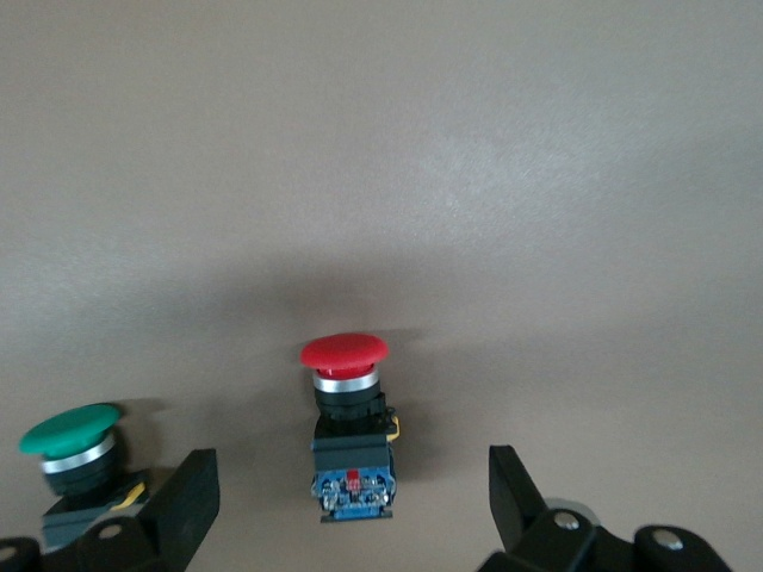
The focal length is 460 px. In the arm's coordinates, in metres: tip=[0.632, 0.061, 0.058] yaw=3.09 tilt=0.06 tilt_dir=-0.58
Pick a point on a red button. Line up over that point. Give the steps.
Red button: pixel (342, 356)
Going straight down, the gripper lands at: (362, 418)
Offset right in the image ≈ -0.008 m
Offset up in the image ≈ 0.028 m
Image right, in the arm's axes = (cos(yaw), sin(yaw)) = (cos(3.09), sin(3.09)) = (-0.999, 0.052)
Image up, in the arm's axes = (-sin(yaw), cos(yaw)) = (-0.052, -0.999)
Move = offset right × image right + offset up × image up = -0.008 × (-0.999, 0.052) + 0.028 × (-0.052, -0.999) = (0.007, -0.028) m
Target = tip + move = (0.632, 0.061) + (0.007, -0.028) = (0.639, 0.033) m
Distance to move = √(0.007² + (-0.028)²) = 0.029 m
Lined up to begin with (within 0.02 m)? 0.029 ≥ 0.02, so no
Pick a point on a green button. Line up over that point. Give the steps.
Green button: pixel (78, 429)
Going straight down, the gripper lands at: (362, 418)
Offset right in the image ≈ -0.127 m
Offset up in the image ≈ -0.006 m
Image right, in the arm's axes = (cos(yaw), sin(yaw)) = (cos(3.09), sin(3.09)) = (-0.999, 0.052)
Image up, in the arm's axes = (-sin(yaw), cos(yaw)) = (-0.052, -0.999)
Move = offset right × image right + offset up × image up = -0.127 × (-0.999, 0.052) + (-0.006) × (-0.052, -0.999) = (0.127, -0.001) m
Target = tip + move = (0.632, 0.061) + (0.127, -0.001) = (0.759, 0.060) m
Distance to move = √(0.127² + (-0.001)²) = 0.127 m
Lined up to begin with (within 0.02 m)? 0.127 ≥ 0.02, so no
